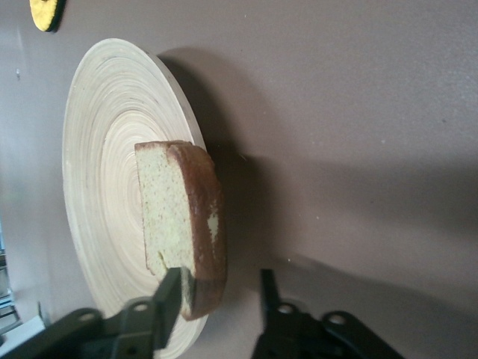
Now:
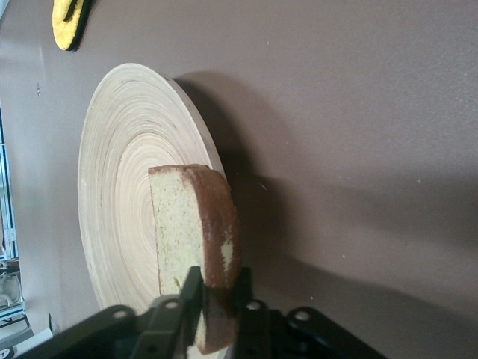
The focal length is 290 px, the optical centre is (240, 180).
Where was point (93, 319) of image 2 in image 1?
on the gripper
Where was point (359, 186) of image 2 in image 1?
[331, 150]
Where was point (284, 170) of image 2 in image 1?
[263, 140]
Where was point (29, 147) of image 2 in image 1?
[11, 135]
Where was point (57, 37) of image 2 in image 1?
[36, 17]
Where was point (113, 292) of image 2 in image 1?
[102, 270]
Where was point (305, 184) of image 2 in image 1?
[282, 151]
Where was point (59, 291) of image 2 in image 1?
[47, 278]
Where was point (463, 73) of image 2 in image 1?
[421, 37]
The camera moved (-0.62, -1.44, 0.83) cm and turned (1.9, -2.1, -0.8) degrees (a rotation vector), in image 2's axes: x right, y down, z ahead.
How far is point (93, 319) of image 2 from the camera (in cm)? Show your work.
Same point in image 1: it moves with the camera, so can't triangulate
Depth by eye ≈ 10.9 cm
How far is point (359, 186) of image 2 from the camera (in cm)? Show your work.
Same point in image 1: (331, 150)
Lens distortion: small
With the camera's turn undone = (331, 150) rotated by (-1.9, 2.1, 0.8) degrees = (343, 161)
Parallax in y = 161 − 186 = -25 px
Pixels from centre = 161 − 180 = -19 px
Depth = (focal length × move down − pixels from centre × move ahead) ÷ parallax = (290 × (-1.44) − (-19) × 0.83) ÷ (-25) = (-417.6 − (-15.77)) ÷ (-25) = -401.83 ÷ (-25) = 16.1 cm
